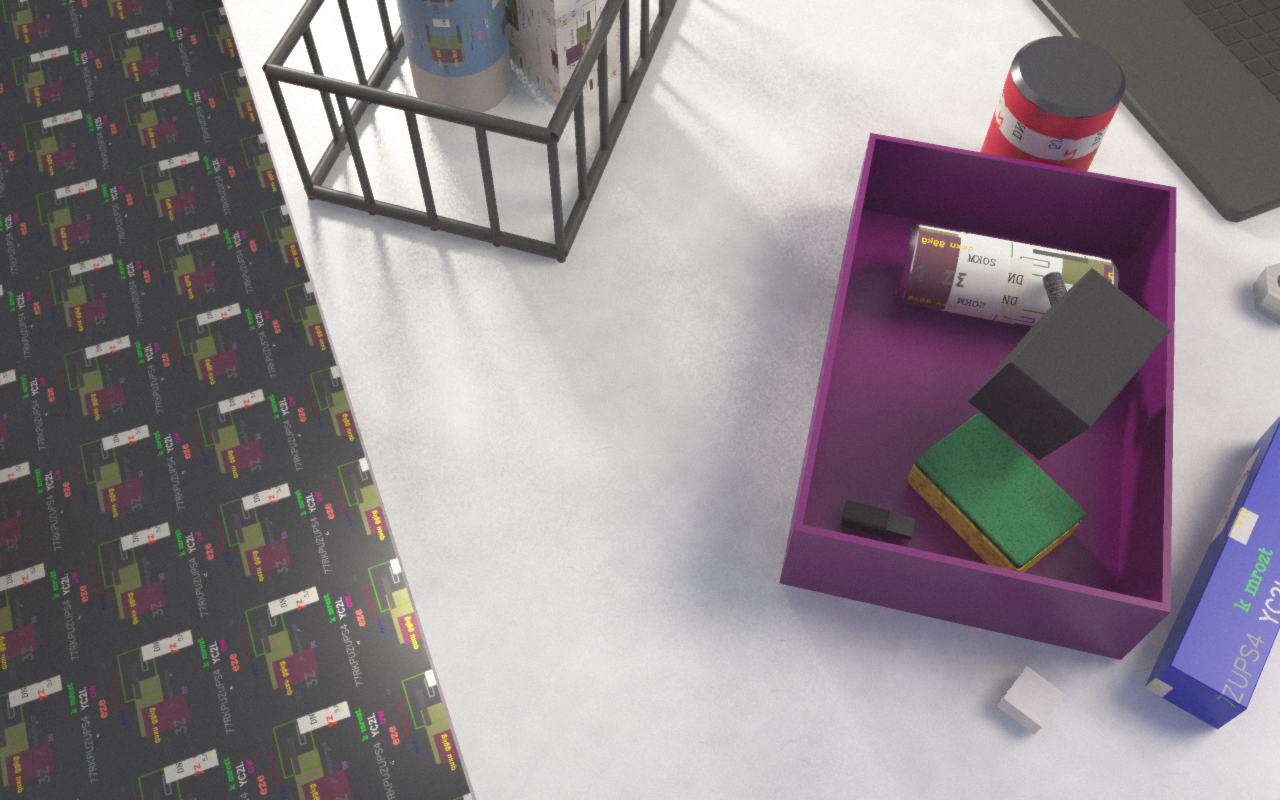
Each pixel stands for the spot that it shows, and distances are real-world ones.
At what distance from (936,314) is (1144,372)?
5.40 inches

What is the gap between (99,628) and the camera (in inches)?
62.56

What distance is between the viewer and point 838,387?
0.79m

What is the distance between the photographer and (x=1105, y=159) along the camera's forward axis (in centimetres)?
89.7

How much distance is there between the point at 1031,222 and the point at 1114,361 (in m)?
0.22

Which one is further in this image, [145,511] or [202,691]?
[145,511]

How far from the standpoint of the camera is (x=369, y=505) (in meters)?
1.68

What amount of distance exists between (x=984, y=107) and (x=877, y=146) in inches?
6.38

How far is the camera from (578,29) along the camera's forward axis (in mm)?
873

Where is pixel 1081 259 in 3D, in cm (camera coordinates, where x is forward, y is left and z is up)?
(78.0, -28.5, 9.1)

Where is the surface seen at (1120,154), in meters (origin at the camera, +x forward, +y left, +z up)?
(0.900, -0.357, 0.183)

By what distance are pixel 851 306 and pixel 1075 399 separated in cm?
21.3

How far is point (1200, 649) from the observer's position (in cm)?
66.1

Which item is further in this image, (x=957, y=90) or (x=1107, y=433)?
(x=957, y=90)

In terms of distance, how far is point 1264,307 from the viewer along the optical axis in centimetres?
81.9

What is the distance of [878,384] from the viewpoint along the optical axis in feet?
2.59

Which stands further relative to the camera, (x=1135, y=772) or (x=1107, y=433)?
(x=1107, y=433)
